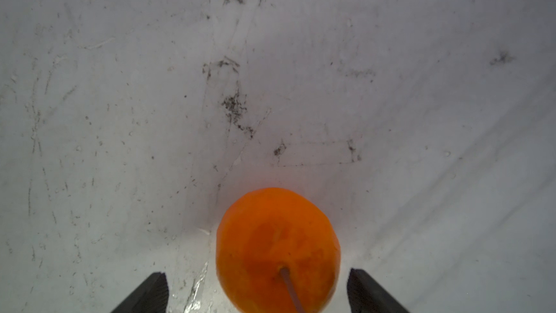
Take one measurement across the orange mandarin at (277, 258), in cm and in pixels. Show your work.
Actual span ~ 5.8 cm
Endpoints: (215, 258), (340, 258)
Span in pixels = 340 - 215 = 125 px
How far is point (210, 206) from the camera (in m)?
0.134
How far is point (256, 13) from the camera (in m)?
0.128
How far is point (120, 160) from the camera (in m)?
0.135
